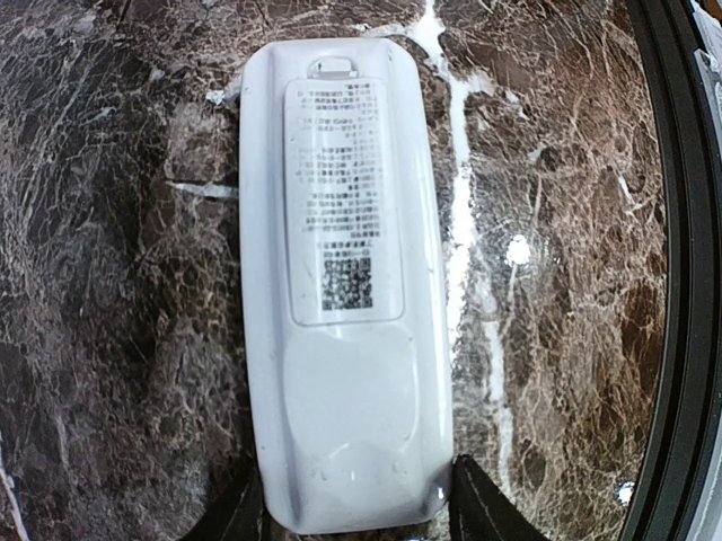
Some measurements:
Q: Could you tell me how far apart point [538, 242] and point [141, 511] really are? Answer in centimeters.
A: around 14.9cm
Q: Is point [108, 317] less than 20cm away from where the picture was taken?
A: yes
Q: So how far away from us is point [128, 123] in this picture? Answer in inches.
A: around 4.0in
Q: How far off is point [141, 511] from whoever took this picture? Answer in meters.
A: around 0.089m
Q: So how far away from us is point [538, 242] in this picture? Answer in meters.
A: around 0.112m
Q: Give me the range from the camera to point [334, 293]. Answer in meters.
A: around 0.080m
